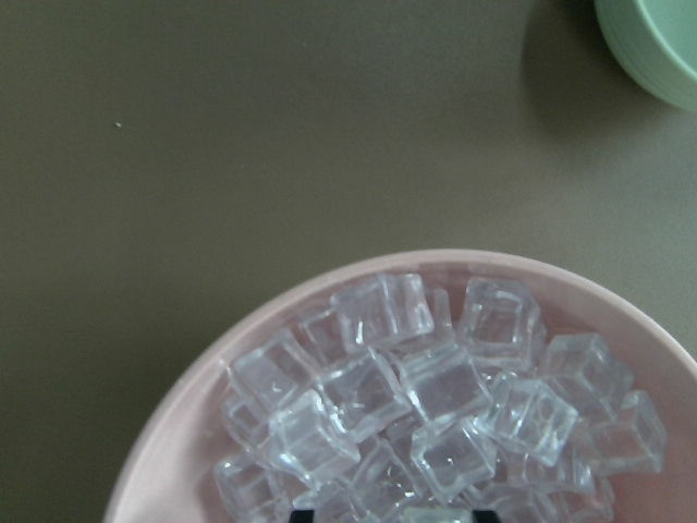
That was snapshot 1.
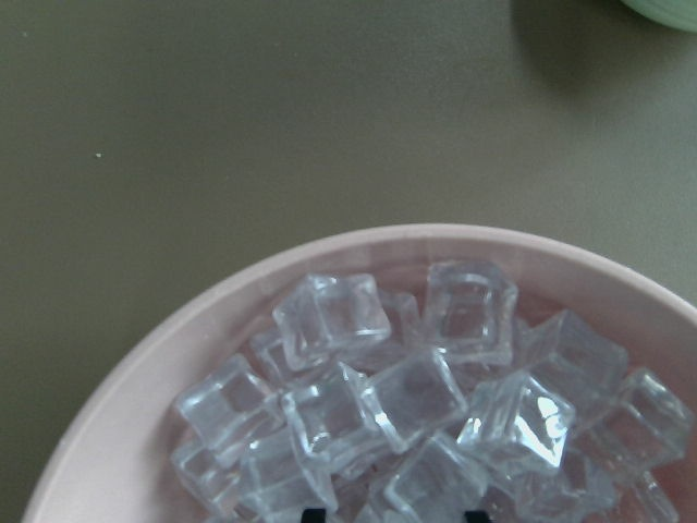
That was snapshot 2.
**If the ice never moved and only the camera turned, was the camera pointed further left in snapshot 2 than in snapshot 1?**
no

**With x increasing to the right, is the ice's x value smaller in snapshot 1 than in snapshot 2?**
no

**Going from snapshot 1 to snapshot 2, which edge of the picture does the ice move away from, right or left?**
right

